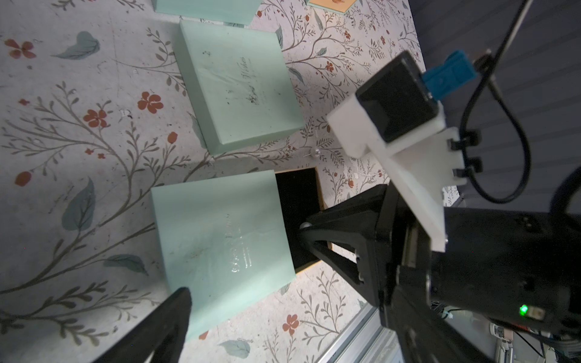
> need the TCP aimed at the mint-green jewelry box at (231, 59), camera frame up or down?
up
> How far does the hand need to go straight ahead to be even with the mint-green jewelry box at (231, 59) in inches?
~5.2 in
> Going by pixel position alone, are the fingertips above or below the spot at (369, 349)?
above
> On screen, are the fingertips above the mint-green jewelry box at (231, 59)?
no
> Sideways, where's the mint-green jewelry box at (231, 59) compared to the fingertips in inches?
left: 1.9 in
